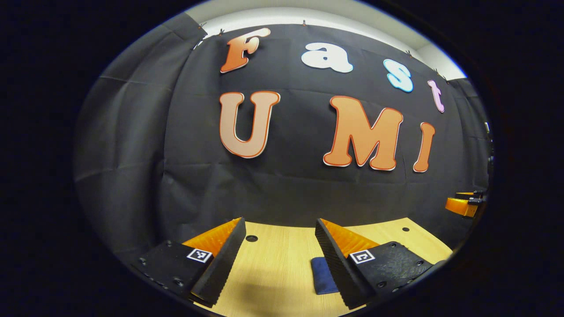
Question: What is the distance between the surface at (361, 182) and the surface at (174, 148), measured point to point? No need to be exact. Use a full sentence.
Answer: The Euclidean distance from the surface at (361, 182) to the surface at (174, 148) measures 92 centimetres.

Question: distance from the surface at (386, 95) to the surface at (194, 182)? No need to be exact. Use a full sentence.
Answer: The real-world distance between the surface at (386, 95) and the surface at (194, 182) is approximately 108 centimetres.

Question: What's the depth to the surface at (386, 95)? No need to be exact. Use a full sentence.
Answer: The surface at (386, 95) appears at a camera distance of 46 centimetres.

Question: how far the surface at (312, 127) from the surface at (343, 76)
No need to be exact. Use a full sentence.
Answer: Measured in 3D, the distance from the surface at (312, 127) to the surface at (343, 76) is 33 centimetres.

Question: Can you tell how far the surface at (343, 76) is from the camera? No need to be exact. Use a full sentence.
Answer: From the lens, the surface at (343, 76) is about 49 centimetres away.

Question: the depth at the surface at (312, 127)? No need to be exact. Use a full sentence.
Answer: Seen from the camera, the surface at (312, 127) lies at a depth of 54 centimetres.

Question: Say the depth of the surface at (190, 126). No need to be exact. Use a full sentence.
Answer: The photo places the surface at (190, 126) at a depth of 57 centimetres.

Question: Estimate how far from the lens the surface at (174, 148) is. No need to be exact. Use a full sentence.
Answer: In camera coordinates, the surface at (174, 148) has a depth of 56 centimetres.

